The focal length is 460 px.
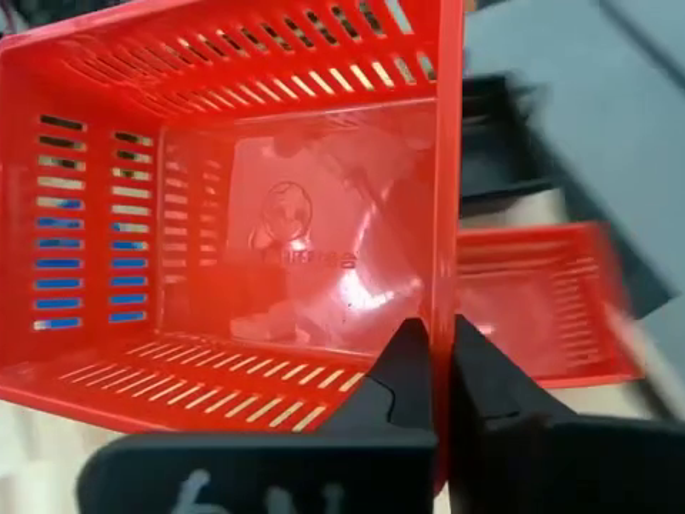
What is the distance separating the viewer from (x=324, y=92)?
0.596 feet

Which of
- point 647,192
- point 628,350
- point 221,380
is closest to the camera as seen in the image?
point 221,380

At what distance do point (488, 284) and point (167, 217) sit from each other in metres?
0.262

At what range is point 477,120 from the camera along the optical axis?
420 millimetres

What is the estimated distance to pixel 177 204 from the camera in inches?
8.74

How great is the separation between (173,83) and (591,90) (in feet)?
6.117

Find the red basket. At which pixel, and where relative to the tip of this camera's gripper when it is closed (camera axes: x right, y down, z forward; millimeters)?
(223, 214), offset (-71, -38, 104)

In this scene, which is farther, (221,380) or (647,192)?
(647,192)

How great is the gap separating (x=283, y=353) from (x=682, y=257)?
1.599 metres

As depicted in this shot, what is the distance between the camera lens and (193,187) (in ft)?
0.718

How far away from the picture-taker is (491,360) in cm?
7.9

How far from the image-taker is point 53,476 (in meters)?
0.469

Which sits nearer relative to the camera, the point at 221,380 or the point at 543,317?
the point at 221,380

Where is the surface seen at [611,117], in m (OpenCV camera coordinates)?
(0.975, -0.504, 1.604)

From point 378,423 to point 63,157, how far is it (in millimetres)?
187

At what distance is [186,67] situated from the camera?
17.6 cm

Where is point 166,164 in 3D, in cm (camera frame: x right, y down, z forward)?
(-8.3, -4.4, 22.5)

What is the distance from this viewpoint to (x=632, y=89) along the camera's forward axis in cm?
165.7
